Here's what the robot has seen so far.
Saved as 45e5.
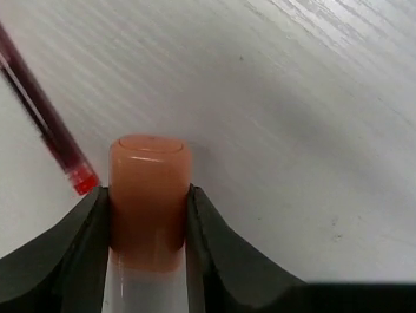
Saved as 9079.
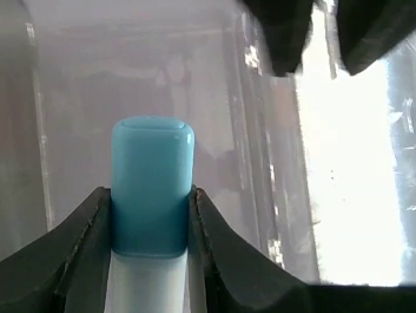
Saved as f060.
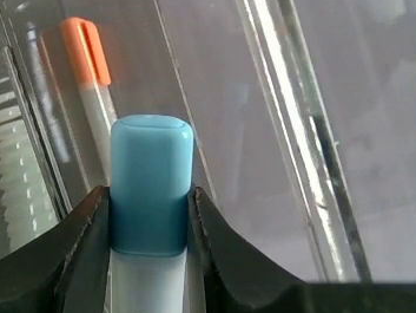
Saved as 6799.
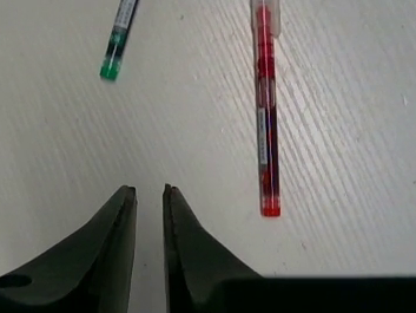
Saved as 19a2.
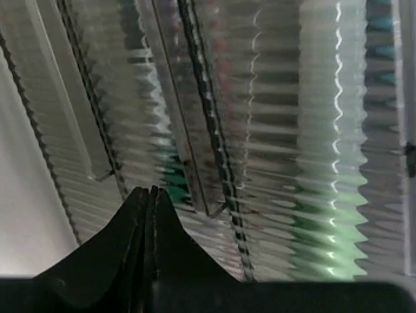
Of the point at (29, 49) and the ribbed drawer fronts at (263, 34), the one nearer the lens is the ribbed drawer fronts at (263, 34).
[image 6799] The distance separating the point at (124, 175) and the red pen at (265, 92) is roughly 9.0 centimetres.
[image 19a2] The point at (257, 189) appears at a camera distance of 12.4 centimetres.
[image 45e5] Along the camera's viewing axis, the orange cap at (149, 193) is 12.9 centimetres out.
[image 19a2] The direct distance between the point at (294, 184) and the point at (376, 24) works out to 4.3 centimetres.
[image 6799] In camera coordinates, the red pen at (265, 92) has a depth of 24.9 centimetres.
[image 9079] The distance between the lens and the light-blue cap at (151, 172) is 13.0 centimetres.
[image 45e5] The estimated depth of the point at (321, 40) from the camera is 16.6 centimetres.
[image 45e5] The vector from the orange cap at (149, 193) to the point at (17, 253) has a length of 4.6 centimetres.
